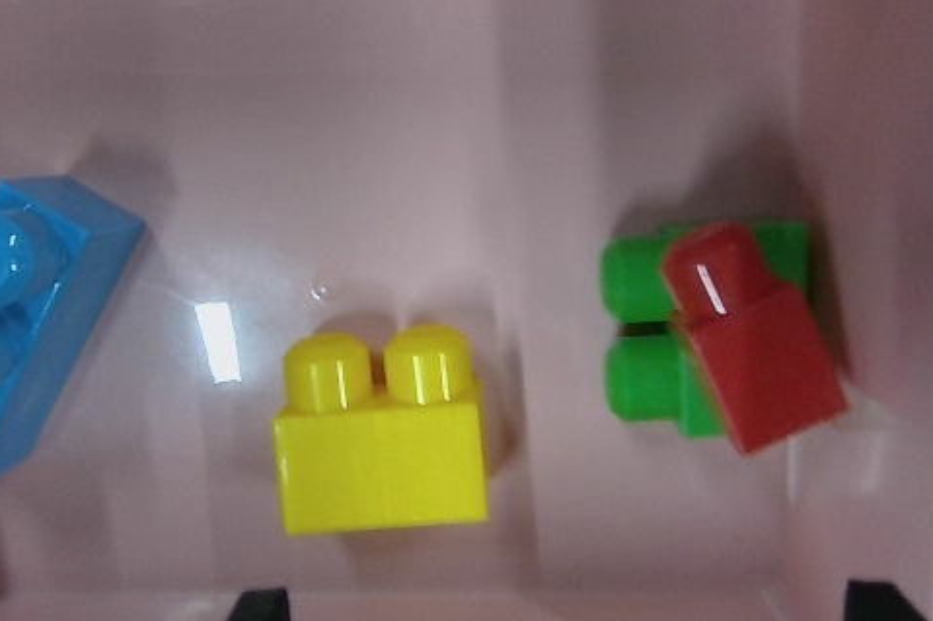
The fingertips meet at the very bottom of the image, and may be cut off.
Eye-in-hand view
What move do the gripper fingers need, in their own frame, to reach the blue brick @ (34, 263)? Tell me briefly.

13.7 centimetres left, 5.5 centimetres up and 8.9 centimetres forward, gripper frame.

